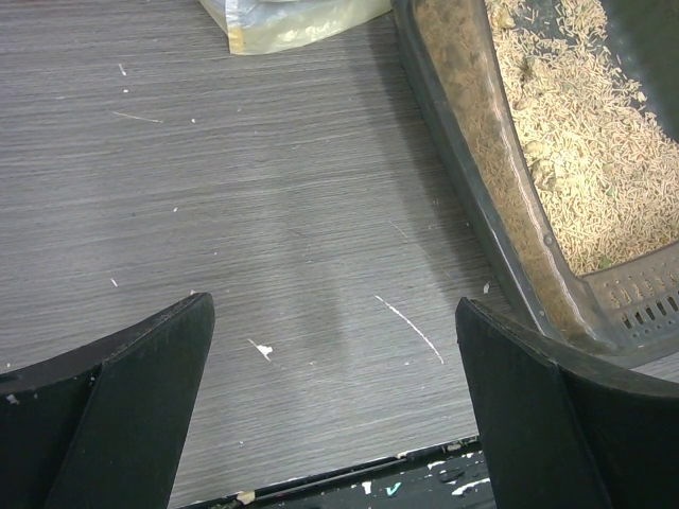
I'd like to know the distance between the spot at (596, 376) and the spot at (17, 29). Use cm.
42.1 centimetres.
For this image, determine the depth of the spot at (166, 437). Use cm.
10.8 centimetres.
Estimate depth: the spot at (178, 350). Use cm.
11.5 centimetres.
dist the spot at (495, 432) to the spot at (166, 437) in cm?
8.8 centimetres.
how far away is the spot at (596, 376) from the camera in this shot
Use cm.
7.7 centimetres.
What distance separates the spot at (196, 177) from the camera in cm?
32.0 centimetres.
